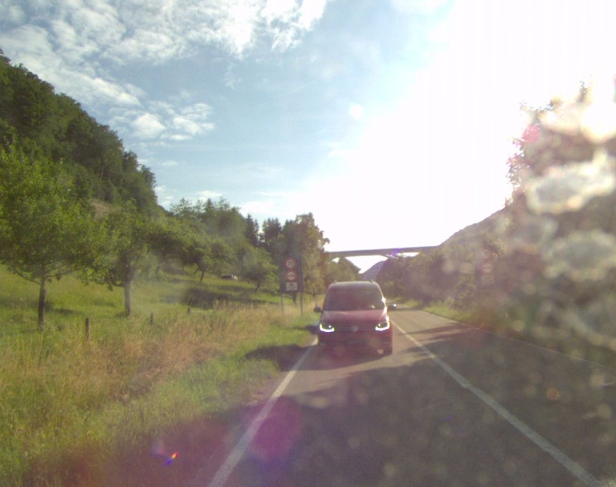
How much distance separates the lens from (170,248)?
160 feet

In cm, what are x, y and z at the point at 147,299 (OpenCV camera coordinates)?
(-1020, 377, 3378)

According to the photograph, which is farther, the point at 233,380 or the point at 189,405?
the point at 233,380

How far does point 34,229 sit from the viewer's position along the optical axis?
1439 cm

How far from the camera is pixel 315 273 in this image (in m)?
48.0

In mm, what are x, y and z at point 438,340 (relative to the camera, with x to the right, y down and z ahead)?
(4136, 3032, 15260)

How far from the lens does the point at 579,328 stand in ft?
55.7

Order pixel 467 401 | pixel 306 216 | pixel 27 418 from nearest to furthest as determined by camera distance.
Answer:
pixel 27 418
pixel 467 401
pixel 306 216

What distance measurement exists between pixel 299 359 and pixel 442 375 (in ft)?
13.3

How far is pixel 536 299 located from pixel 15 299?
2143 cm

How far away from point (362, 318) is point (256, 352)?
9.38ft

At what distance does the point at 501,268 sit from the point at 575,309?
3.02 meters

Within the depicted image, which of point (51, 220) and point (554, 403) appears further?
point (51, 220)

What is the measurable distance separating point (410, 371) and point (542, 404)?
3433mm

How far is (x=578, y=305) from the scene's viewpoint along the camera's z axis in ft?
58.6

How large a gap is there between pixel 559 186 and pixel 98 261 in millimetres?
14294

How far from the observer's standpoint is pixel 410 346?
1414cm

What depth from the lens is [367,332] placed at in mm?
11319

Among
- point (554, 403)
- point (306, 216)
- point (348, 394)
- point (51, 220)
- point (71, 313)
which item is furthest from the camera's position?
point (306, 216)

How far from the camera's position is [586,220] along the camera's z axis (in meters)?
13.5

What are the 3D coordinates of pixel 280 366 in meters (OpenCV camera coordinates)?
(-0.54, 2.71, 10.97)

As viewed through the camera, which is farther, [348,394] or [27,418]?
[348,394]

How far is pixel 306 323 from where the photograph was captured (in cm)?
2306
